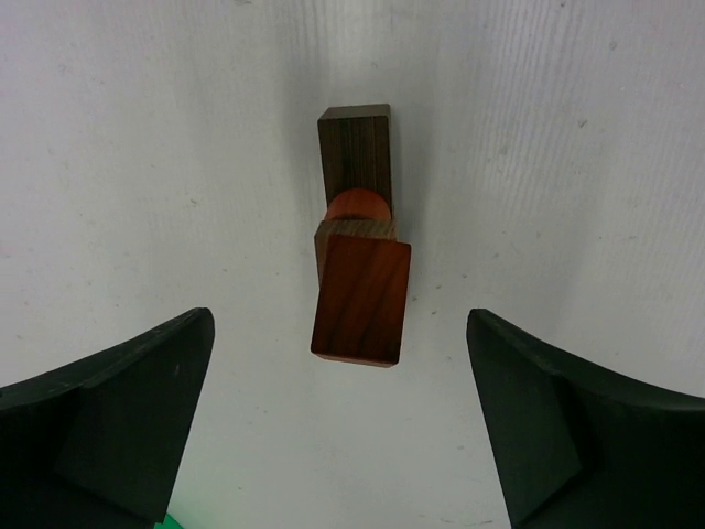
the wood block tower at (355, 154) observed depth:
19 centimetres
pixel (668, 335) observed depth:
26 centimetres
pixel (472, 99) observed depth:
20 centimetres
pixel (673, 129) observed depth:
20 centimetres
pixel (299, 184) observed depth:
23 centimetres
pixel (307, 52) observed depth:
20 centimetres
